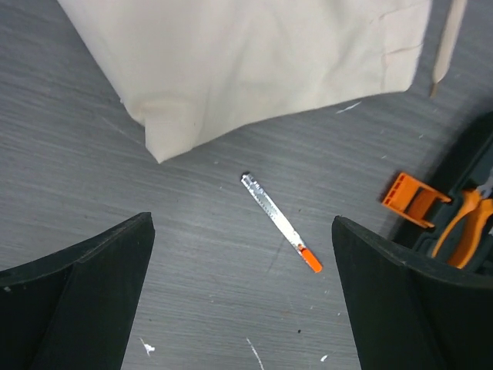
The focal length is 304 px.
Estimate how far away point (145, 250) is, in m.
0.14
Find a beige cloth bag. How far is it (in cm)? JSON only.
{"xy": [232, 62], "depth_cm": 21.6}
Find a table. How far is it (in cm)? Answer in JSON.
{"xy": [93, 193], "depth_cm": 24.3}
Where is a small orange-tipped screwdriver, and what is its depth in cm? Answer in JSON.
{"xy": [279, 222], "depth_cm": 28.1}
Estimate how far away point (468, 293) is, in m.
0.06
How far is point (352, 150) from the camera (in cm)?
27.9
